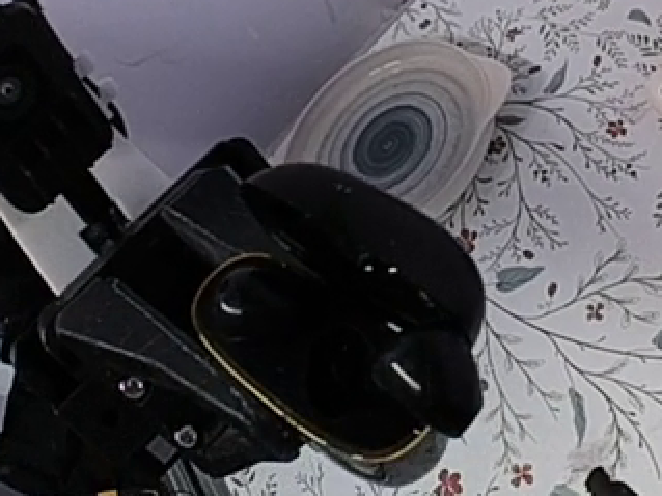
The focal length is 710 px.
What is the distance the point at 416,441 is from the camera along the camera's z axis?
0.11 metres

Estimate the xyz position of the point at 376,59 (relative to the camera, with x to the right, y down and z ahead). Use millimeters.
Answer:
(38, -159, 580)

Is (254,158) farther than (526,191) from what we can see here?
No

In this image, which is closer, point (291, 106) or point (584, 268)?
point (584, 268)

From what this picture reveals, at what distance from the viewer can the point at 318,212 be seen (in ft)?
0.39

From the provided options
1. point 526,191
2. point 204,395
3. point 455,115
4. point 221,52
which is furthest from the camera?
point 221,52

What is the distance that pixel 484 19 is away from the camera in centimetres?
55.6

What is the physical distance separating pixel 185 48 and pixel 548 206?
36.7 centimetres

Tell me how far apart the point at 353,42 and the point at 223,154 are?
0.52 m

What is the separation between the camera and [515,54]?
0.52m

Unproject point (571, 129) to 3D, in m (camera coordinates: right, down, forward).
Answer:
(0.164, -0.079, 0.458)

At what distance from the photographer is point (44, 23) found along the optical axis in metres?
0.16

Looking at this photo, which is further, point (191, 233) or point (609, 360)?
point (609, 360)

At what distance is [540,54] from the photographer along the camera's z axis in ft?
1.66

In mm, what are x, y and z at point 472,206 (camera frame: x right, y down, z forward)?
(97, -28, 482)

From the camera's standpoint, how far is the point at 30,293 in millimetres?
253

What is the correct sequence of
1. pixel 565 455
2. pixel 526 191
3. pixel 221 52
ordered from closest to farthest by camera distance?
pixel 565 455
pixel 526 191
pixel 221 52

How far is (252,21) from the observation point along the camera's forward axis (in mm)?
642

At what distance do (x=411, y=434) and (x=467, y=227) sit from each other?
0.38 m

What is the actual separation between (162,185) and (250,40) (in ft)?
1.52

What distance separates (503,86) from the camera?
47.5 centimetres

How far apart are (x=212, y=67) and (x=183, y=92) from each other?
0.04m

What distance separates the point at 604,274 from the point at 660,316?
0.149 ft
